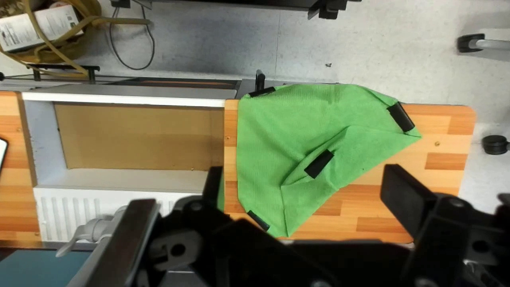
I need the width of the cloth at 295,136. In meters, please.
roughly 0.271 m
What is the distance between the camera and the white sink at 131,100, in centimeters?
roughly 50.7 cm
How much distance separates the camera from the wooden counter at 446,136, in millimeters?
roughly 480 mm
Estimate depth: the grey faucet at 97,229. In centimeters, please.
roughly 52.6 cm
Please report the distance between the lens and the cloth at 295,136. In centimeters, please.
roughly 47.8 cm
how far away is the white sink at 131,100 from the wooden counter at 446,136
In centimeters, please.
roughly 53.2 cm
